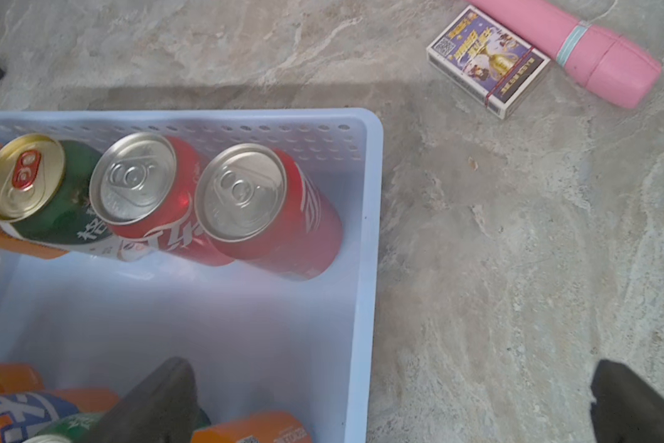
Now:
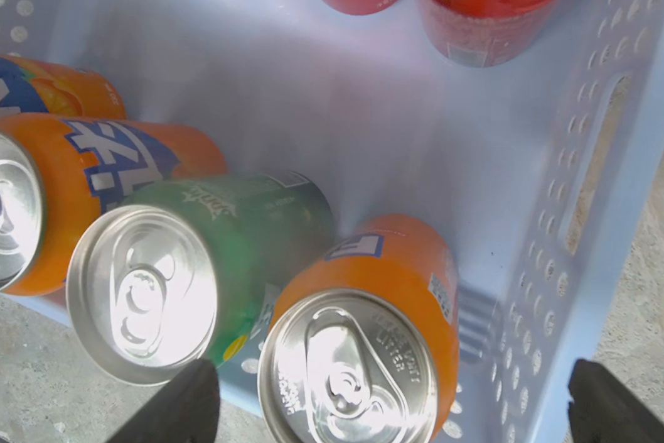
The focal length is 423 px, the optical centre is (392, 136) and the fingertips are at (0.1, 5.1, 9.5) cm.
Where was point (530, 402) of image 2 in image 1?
out of view
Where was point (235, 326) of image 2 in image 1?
out of view
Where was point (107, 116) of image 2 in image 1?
[25, 390]
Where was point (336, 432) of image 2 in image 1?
out of view
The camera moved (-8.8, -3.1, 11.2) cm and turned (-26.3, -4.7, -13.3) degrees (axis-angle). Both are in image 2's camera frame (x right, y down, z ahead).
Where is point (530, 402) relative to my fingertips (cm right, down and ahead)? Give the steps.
Same point in image 1: out of view, so can't triangulate
Estimated depth ≈ 15.8 cm
Right of the camera ≈ 5.2 cm
Down from the camera ≈ 9.2 cm
Offset = (right, down, depth) − fingertips = (5.2, 9.2, 15.8) − (0.1, 5.1, 9.5) = (5.1, 4.1, 6.3) cm
Between the fingers? no
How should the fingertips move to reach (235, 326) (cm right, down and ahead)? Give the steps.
Same point in image 1: out of view, so can't triangulate
Estimated depth ≈ 14.1 cm
Right of the camera ≈ -5.2 cm
Down from the camera ≈ 5.9 cm
Offset = (right, down, depth) − fingertips = (-5.2, 5.9, 14.1) − (0.1, 5.1, 9.5) = (-5.3, 0.8, 4.6) cm
Between the fingers? no
